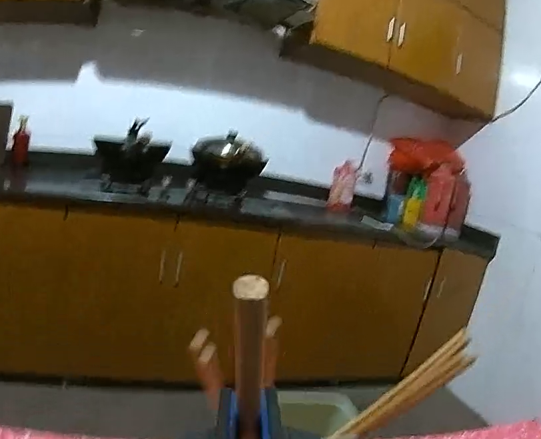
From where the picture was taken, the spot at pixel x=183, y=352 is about 1.5 m away.
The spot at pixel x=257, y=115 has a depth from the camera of 2.0 m.
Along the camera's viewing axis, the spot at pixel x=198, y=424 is 1.3 m out.
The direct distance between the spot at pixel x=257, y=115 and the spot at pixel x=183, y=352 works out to 1.2 m.
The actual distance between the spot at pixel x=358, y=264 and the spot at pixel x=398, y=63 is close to 0.9 m.
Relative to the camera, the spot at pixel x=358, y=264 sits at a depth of 1.6 m.
